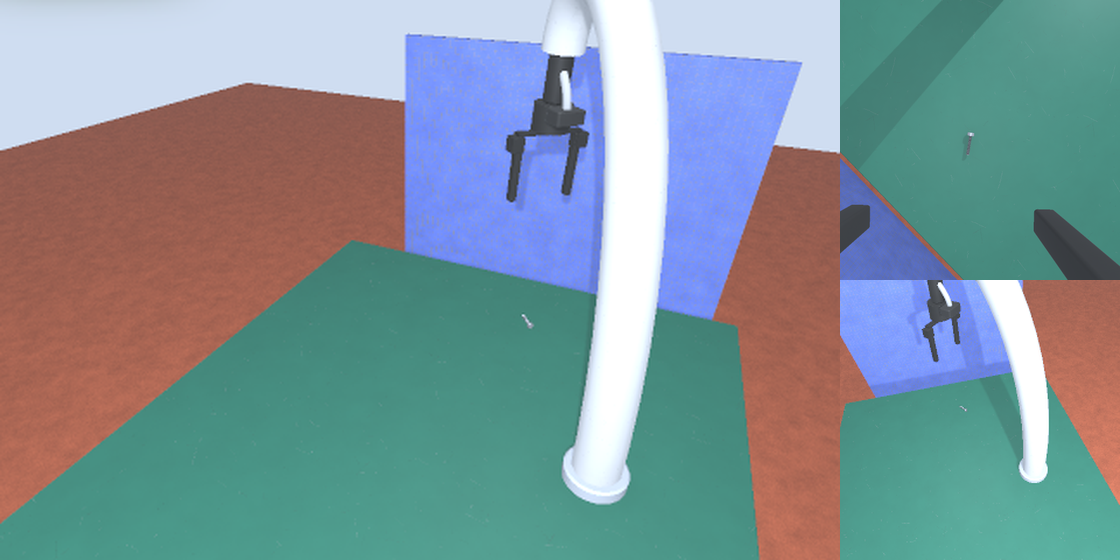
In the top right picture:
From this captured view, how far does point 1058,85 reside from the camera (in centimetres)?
40.4

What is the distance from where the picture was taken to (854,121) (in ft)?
1.245

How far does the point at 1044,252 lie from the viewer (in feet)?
1.338

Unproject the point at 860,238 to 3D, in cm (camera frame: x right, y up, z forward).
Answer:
(-42.1, -34.7, 78.1)

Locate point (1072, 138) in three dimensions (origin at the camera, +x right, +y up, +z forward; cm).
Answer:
(15.9, 0.3, 40.8)

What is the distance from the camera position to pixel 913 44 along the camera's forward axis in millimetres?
385

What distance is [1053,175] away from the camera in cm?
40.7

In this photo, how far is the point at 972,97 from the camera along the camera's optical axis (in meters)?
0.394

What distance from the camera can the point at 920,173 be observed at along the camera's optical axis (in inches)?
15.33

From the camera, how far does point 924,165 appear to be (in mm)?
390

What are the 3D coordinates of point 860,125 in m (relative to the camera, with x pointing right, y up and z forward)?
(-0.204, 0.026, 0.380)

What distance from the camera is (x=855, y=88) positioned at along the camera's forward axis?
1.243ft

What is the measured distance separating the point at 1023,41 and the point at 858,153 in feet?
1.124
